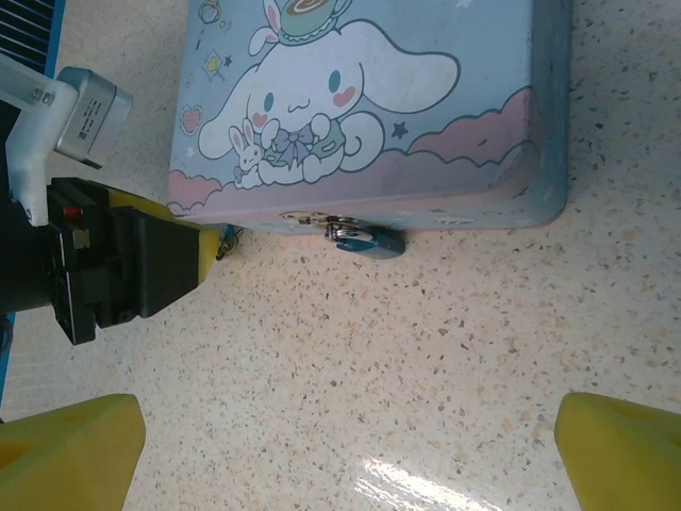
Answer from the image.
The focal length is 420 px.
How far from the camera would you say the surface at (609, 411) is? Report lengths in centimetres.
approximately 7.8 centimetres
How far from the camera would you say the padlock at (367, 240) is? Report lengths in centimetres.
approximately 18.9 centimetres
How far from the camera would you say the surface at (232, 347) is? Report lengths in centimetres.
approximately 28.3 centimetres
How far from the camera would you say the surface at (525, 235) is? Report lengths in centimetres.
approximately 17.7 centimetres
How far from the camera would you say the tin box at (372, 96) is? Report lengths in centimetres.
approximately 13.9 centimetres
How far from the camera would you say the surface at (25, 18) is? Report lengths in centimetres.
approximately 61.8 centimetres
which one is more distant the surface at (638, 447) or the surface at (559, 34)
the surface at (559, 34)
Report the depth value at the surface at (567, 72). Report lengths in centimetres.
approximately 16.6 centimetres
